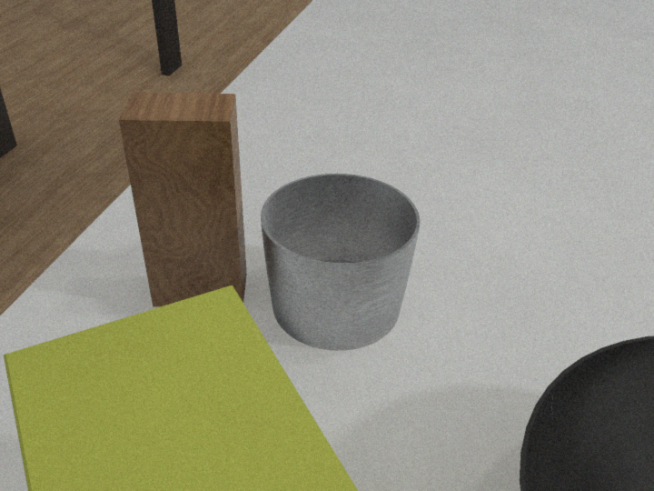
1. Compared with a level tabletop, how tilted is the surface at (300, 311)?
About 85 deg.
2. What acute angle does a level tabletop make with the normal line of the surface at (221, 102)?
About 90 deg.
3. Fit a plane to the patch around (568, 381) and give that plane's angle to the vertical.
About 23 deg.
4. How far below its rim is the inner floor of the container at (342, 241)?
About 5.0 cm.
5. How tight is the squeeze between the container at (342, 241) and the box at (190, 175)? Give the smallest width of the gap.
About 1.0 cm.
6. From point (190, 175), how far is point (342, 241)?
About 9.7 cm.
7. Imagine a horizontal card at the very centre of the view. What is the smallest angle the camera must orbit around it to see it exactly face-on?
About 53 deg.
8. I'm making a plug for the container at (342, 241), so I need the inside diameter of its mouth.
About 6.8 cm.
